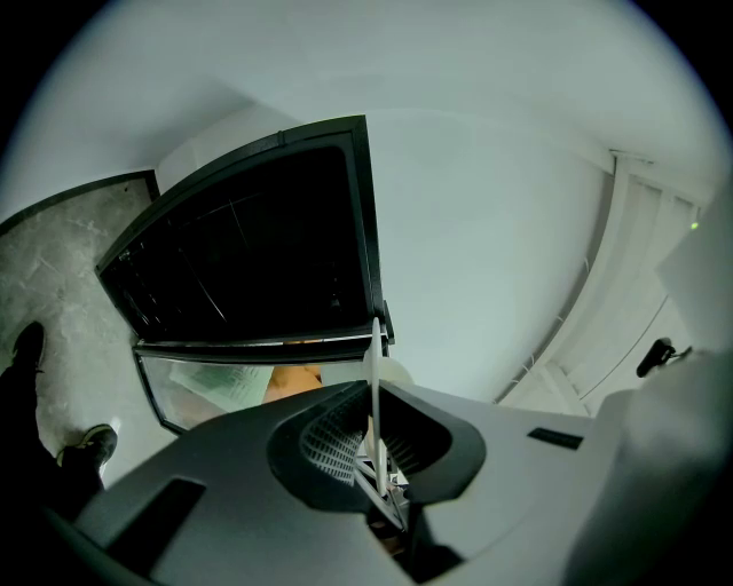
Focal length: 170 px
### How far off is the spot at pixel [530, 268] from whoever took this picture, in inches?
34.6

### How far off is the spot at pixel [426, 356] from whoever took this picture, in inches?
50.5

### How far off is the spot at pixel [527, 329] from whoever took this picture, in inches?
46.6

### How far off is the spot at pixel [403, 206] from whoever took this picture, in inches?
27.5

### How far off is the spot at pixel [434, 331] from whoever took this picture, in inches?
44.6

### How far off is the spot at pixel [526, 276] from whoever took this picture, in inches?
35.8

